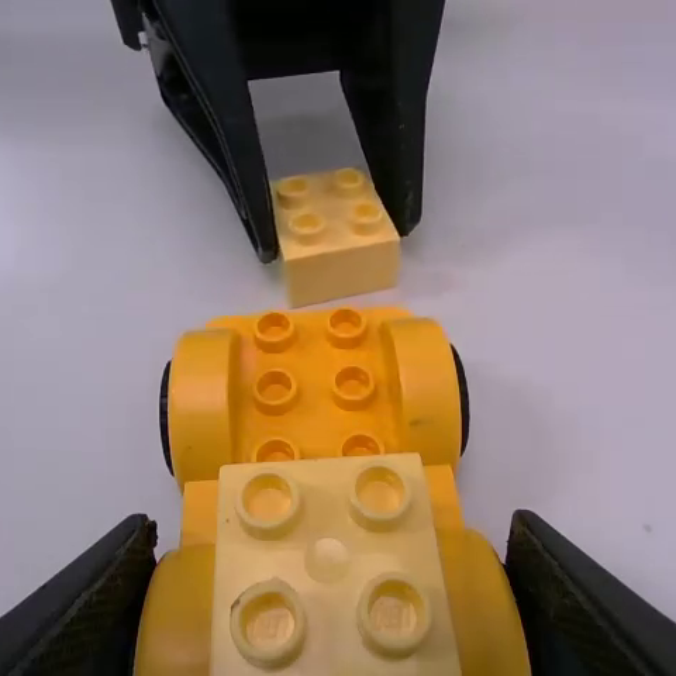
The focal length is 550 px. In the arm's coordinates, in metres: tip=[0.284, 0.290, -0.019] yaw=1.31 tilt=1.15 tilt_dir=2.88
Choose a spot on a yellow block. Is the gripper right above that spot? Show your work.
Yellow block: at (327, 383)
Where the gripper would land: (335, 546)
Gap right in the picture: about -0.001 m
Gap up in the picture: about 0.035 m
Picture right, in the arm's axes = (cos(yaw), sin(yaw)) = (cos(1.31), sin(1.31)) = (0.258, 0.966)
Picture up, in the arm's axes = (-sin(yaw), cos(yaw)) = (-0.966, 0.258)
Move = gap right * picture right + gap up * picture up = -0.001 * (0.258, 0.966) + 0.035 * (-0.966, 0.258) = (-0.034, 0.008) m
Target = tip + move = (0.284, 0.290) + (-0.034, 0.008) = (0.250, 0.298) m
Length of the move = sqrt((-0.034)^2 + 0.008^2) = 0.035 m
Lined up (within 0.02 m)? 0.035 >= 0.02, so no
